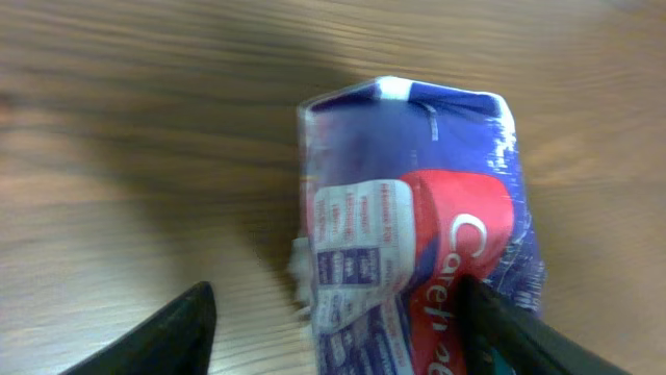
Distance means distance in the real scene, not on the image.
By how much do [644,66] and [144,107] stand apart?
0.526 m

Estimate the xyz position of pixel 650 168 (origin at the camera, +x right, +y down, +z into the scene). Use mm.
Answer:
(333, -18, 348)

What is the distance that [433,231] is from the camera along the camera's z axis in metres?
0.084

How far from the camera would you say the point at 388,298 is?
0.084 metres

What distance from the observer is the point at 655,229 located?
324 millimetres

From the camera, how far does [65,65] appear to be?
162 mm

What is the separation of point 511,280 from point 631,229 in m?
0.316

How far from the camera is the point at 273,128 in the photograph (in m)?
0.197

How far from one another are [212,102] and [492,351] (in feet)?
0.563

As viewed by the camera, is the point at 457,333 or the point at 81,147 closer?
the point at 457,333

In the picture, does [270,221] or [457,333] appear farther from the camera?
[270,221]

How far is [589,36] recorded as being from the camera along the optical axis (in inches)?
14.23

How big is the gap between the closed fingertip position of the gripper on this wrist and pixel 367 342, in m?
0.015

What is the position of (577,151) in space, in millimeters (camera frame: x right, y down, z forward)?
(225, -31, 305)

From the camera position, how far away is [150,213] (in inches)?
6.39

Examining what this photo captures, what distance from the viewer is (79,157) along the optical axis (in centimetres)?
15.6

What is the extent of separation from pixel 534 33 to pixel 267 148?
0.962ft

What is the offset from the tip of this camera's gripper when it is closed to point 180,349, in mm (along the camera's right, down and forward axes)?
(-33, 1, -20)

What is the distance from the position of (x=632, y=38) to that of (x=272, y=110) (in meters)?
0.462

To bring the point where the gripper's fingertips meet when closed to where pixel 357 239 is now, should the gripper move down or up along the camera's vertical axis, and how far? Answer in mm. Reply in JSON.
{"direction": "up", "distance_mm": 21}

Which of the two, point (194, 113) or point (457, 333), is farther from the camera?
point (194, 113)

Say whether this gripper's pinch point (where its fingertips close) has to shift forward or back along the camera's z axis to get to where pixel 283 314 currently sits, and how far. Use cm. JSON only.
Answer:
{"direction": "forward", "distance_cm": 8.1}

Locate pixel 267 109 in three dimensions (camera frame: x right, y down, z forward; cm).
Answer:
(-3.6, -4.4, 19.8)

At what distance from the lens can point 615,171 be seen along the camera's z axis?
1.054 ft

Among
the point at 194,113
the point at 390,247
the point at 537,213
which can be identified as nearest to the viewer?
the point at 390,247

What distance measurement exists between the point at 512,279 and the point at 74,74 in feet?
0.673

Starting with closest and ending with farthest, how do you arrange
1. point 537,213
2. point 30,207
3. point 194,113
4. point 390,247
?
point 390,247 < point 30,207 < point 194,113 < point 537,213
